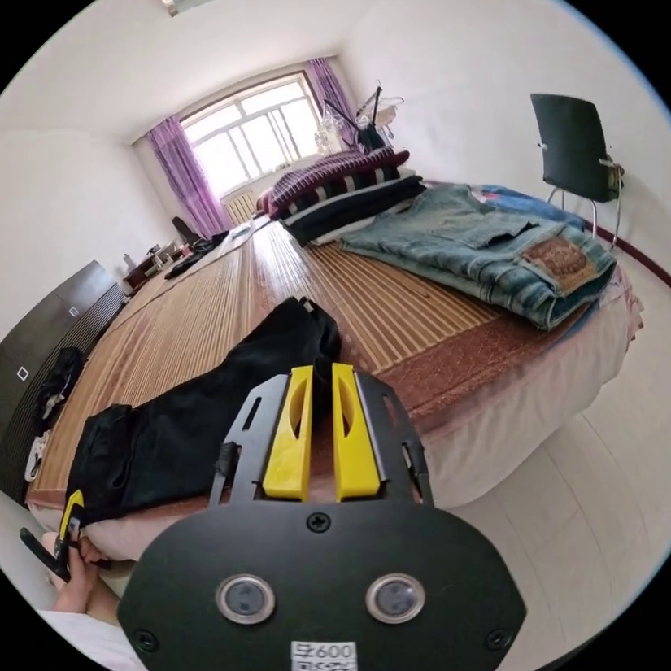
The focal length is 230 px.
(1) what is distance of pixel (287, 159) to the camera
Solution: 4086 millimeters
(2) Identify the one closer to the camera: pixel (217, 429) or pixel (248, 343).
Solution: Pixel (217, 429)
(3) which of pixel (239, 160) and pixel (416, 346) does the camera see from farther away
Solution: Pixel (239, 160)
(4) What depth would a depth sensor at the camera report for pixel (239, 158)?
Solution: 3770 millimeters
